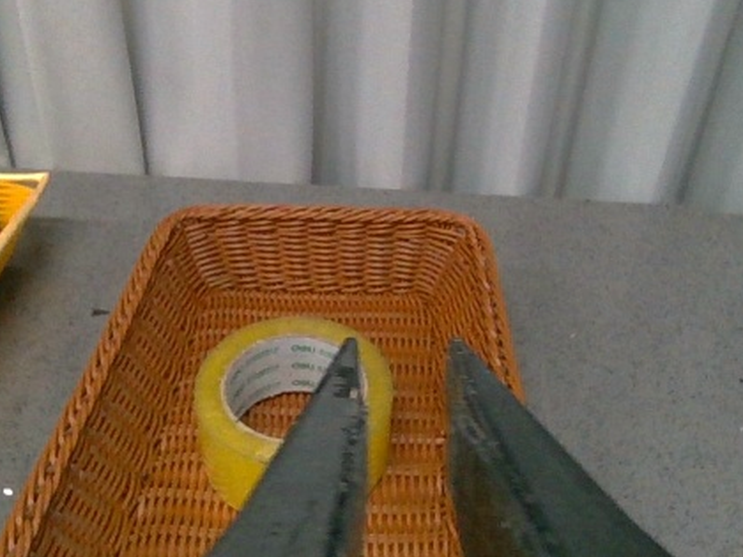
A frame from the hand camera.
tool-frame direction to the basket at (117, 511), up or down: down
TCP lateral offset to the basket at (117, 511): left: 119 mm
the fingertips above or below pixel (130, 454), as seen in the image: above
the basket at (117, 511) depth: 368 mm
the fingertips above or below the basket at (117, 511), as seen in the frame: above
